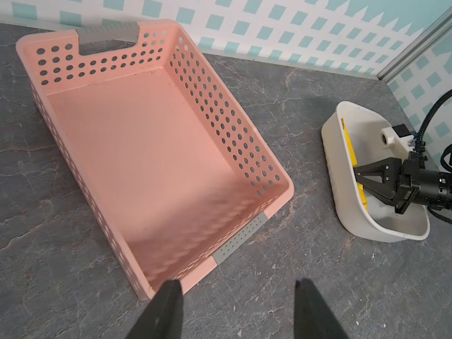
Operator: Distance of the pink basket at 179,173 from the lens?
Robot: Around 39.4 centimetres.
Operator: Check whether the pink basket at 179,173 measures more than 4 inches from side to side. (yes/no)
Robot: Yes.
